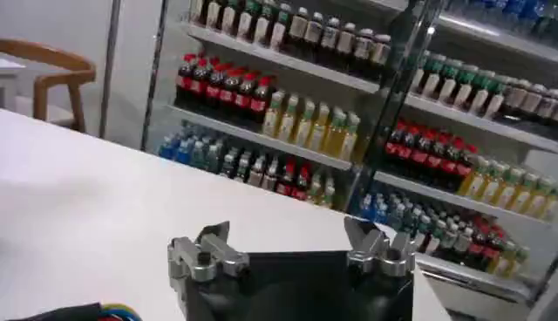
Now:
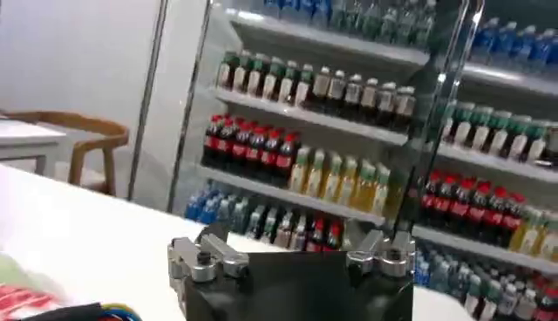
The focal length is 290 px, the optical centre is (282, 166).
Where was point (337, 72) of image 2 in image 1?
[315, 14]
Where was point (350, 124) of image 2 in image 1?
[325, 70]
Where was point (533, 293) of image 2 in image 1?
[471, 231]
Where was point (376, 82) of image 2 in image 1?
[353, 27]
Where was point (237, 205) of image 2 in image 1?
[211, 147]
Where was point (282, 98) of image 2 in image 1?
[258, 39]
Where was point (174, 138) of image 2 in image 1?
[146, 74]
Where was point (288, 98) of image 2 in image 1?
[264, 39]
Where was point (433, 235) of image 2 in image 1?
[394, 180]
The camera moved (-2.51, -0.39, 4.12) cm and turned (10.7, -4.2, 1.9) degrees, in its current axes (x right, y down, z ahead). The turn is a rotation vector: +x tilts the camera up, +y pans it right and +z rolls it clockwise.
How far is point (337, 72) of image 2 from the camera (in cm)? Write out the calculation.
Match in image 1: (315, 14)
Lens distortion: small
Corrected for the turn = (315, 14) rotated by (-10.7, 4.2, -1.9) degrees = (330, 75)
Shift in x = 330 − 337 = -7 px, too small to triangulate
Depth ≈ 124.0 cm
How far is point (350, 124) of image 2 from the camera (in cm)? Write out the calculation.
Match in image 1: (325, 70)
Lens distortion: small
Corrected for the turn = (325, 70) rotated by (-10.7, 4.2, -1.9) degrees = (342, 125)
Shift in x = 342 − 350 = -8 px, too small to triangulate
Depth ≈ 121.9 cm
